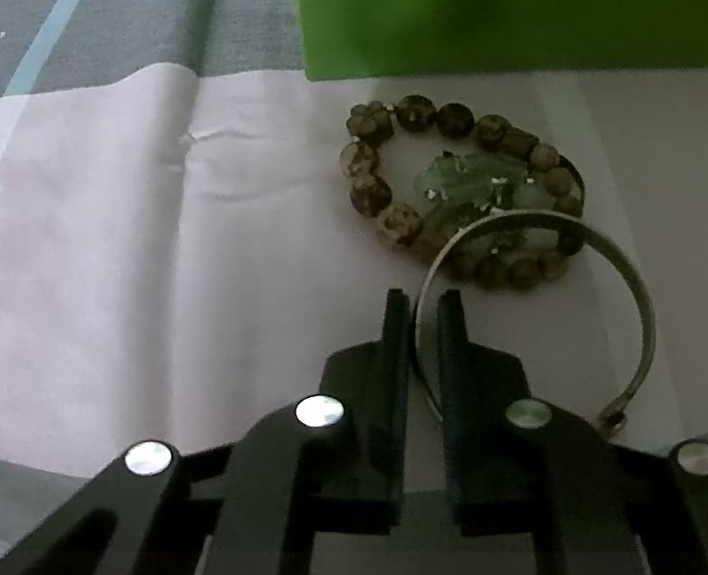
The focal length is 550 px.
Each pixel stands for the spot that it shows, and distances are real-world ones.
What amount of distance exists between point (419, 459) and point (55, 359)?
97mm

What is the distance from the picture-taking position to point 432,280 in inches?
5.26

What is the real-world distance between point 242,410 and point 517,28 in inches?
5.29

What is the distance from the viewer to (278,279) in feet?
0.469

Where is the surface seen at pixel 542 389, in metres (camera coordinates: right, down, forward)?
(0.044, 0.026, 0.126)

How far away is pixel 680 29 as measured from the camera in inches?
5.84

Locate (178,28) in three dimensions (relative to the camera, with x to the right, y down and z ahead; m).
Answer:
(-0.069, -0.094, 0.185)

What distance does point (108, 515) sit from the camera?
6.5 cm

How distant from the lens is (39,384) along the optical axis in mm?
132

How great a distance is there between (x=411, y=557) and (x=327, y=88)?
0.455 ft

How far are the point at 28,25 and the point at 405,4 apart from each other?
18.2 cm

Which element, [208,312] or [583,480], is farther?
[208,312]

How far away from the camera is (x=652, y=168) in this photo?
0.150 meters

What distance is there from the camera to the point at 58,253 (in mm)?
149

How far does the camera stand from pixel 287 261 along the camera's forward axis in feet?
0.475

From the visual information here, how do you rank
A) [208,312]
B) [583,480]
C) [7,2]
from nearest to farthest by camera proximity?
1. [583,480]
2. [208,312]
3. [7,2]

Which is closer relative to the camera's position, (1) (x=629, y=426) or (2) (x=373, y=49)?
(1) (x=629, y=426)

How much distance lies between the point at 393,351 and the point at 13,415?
10.7 cm

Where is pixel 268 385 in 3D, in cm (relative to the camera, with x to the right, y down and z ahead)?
(-2.1, 2.4, 13.1)

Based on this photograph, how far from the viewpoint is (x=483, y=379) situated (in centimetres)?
9.3

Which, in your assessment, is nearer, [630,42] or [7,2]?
[630,42]

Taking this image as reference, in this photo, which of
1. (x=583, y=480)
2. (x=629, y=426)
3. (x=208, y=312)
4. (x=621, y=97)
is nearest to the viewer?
(x=583, y=480)

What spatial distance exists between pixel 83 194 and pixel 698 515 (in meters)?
0.172
